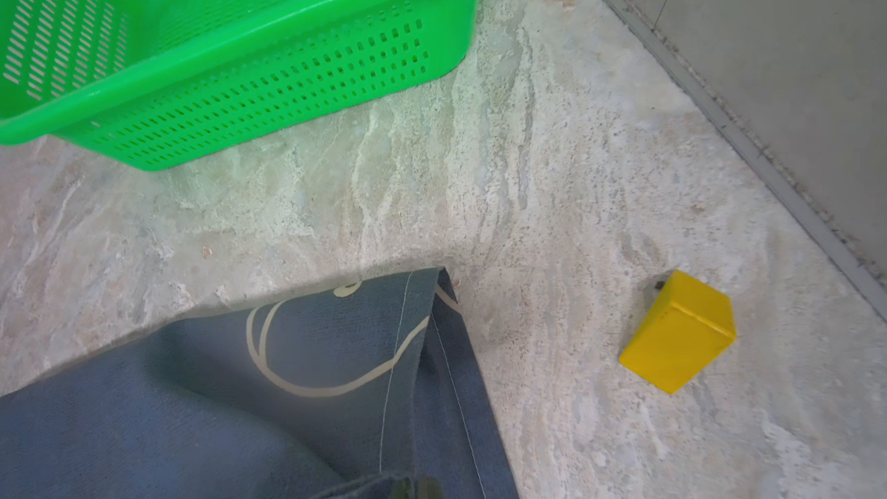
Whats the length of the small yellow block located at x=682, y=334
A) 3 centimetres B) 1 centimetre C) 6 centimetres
C
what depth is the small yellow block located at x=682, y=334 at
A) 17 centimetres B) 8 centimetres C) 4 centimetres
A
